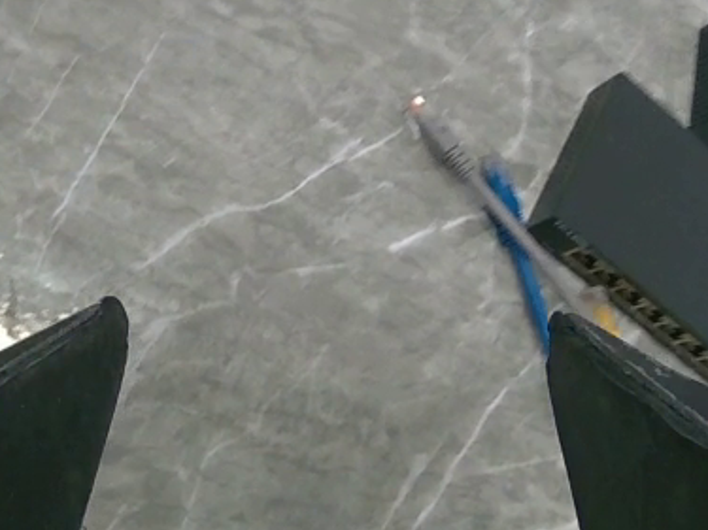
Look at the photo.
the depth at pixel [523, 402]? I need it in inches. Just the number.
12.7

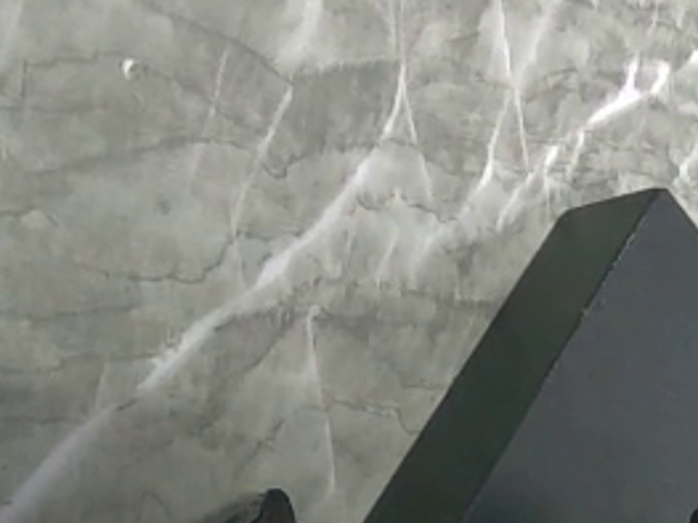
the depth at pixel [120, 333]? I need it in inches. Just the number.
5.8

